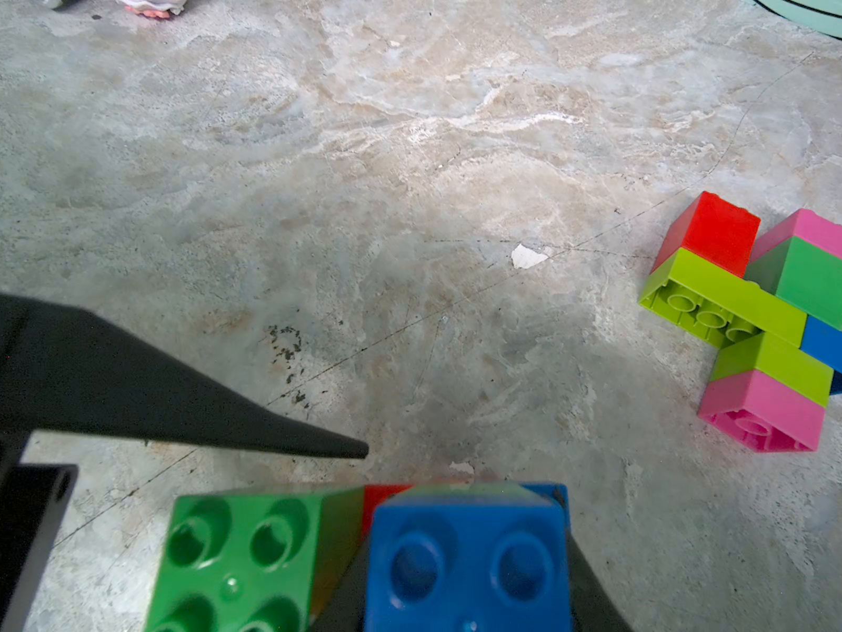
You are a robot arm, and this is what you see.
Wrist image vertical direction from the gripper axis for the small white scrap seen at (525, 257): Up.
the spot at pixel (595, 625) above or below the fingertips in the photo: Below.
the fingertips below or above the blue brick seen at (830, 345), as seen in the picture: Below.
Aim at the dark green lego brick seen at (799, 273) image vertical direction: Up.
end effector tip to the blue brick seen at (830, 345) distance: 19.6 cm.
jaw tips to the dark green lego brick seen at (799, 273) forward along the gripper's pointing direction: 11.3 cm.
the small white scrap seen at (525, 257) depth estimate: 21.2 cm.
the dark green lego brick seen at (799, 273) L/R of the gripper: Right.
